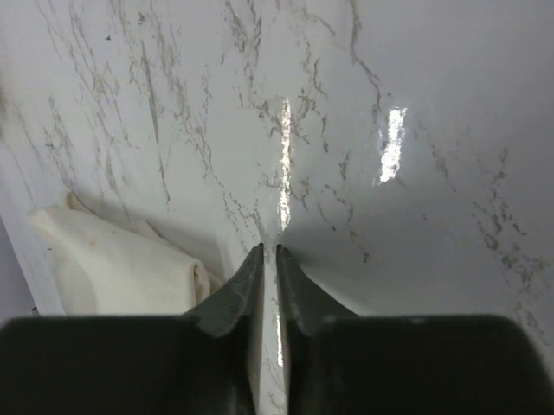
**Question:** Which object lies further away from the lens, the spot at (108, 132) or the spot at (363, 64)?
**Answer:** the spot at (108, 132)

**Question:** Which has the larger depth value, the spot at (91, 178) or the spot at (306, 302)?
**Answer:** the spot at (91, 178)

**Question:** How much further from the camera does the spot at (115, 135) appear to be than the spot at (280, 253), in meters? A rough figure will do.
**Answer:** 0.08 m

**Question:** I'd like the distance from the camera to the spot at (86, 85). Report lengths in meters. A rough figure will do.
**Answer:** 0.22 m

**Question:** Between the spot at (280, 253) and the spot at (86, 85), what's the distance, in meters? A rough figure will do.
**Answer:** 0.18 m

